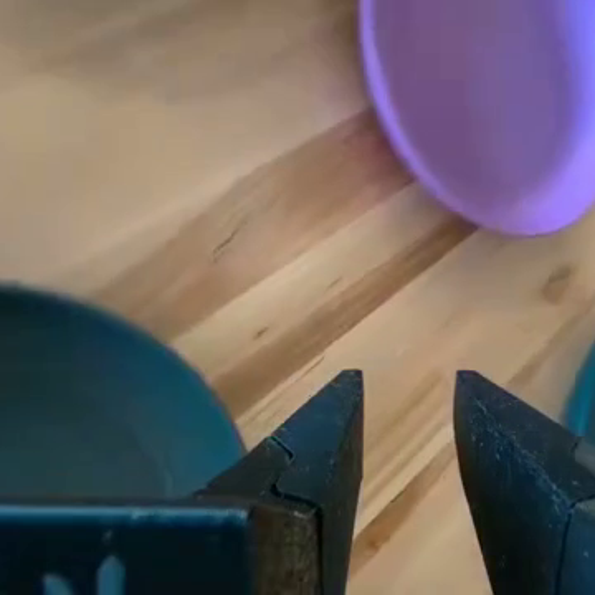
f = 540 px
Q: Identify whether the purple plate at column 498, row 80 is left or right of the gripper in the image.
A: Right
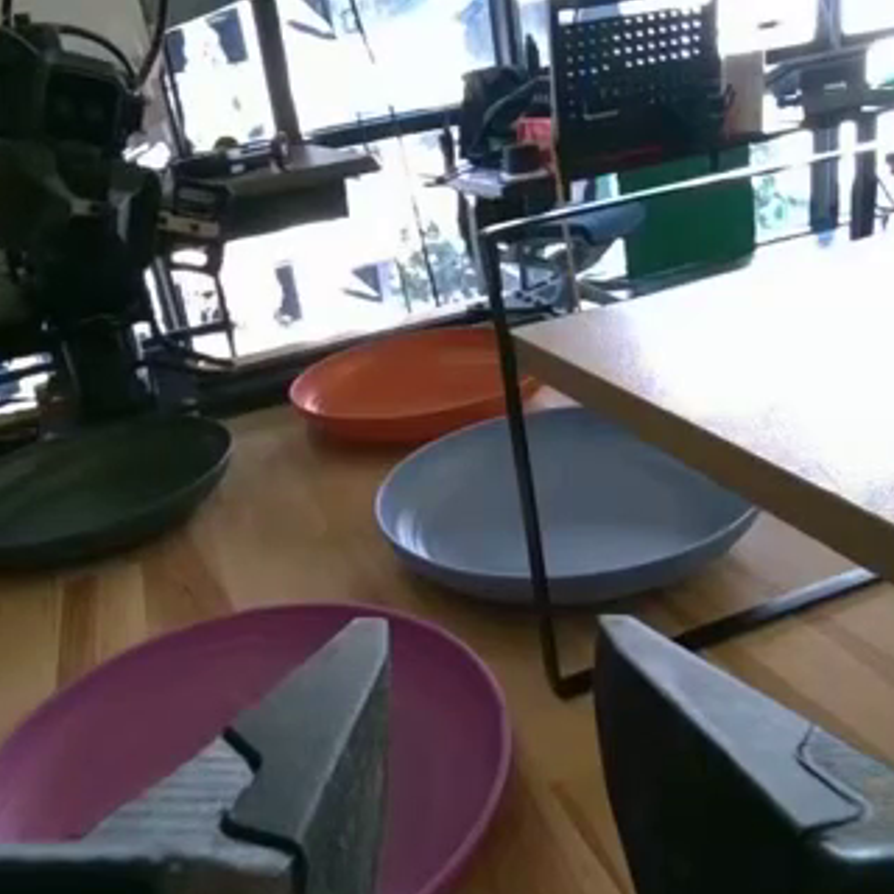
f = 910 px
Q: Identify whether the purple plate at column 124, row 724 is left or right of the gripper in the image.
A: Left
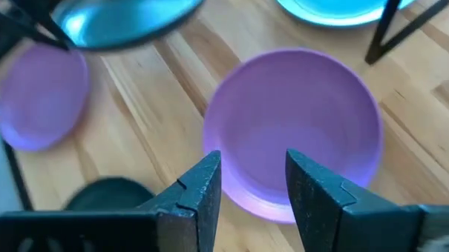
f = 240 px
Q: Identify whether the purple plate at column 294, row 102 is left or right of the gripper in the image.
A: Right
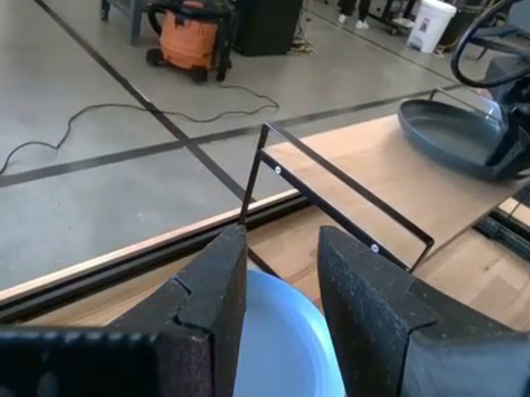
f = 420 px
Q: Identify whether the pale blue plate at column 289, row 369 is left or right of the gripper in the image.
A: Right
